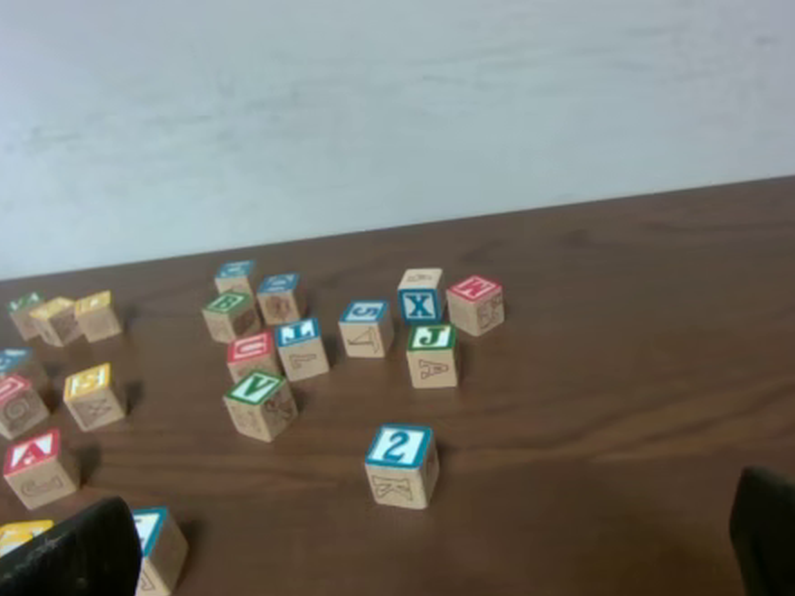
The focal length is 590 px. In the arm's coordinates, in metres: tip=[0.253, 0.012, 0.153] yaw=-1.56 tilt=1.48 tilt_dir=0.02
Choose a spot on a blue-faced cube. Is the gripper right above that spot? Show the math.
Blue-faced cube: pixel (364, 324)
Spot straight below the gripper: below the image
Offset right in the image ≈ -0.057 m
Offset up in the image ≈ 0.291 m
Image right, in the arm's axes = (cos(yaw), sin(yaw)) = (cos(-1.56), sin(-1.56)) = (0.011, -1.000)
Image up, in the arm's axes = (-sin(yaw), cos(yaw)) = (1.000, 0.011)
Move = offset right × image right + offset up × image up = -0.057 × (0.011, -1.000) + 0.291 × (1.000, 0.011) = (0.290, 0.060) m
Goal = tip + move = (0.253, 0.012) + (0.290, 0.060) = (0.543, 0.072) m
Length of the move = √(0.290² + 0.060²) = 0.296 m
Lined up (within 0.02 m)? 0.296 ≥ 0.02, so no
